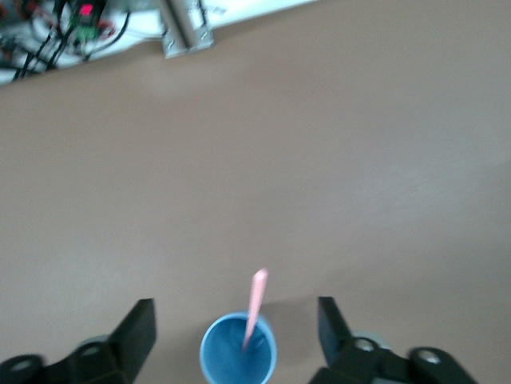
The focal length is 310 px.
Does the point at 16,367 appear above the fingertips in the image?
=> No.
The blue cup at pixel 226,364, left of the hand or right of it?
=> For the blue cup at pixel 226,364, it's left.
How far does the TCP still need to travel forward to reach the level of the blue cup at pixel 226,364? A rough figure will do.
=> It's 7 in.
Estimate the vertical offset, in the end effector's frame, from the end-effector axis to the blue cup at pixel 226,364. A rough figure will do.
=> Shift 6 in down.
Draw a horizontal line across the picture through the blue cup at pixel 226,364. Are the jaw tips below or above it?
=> In the picture, the jaw tips are above the blue cup at pixel 226,364.
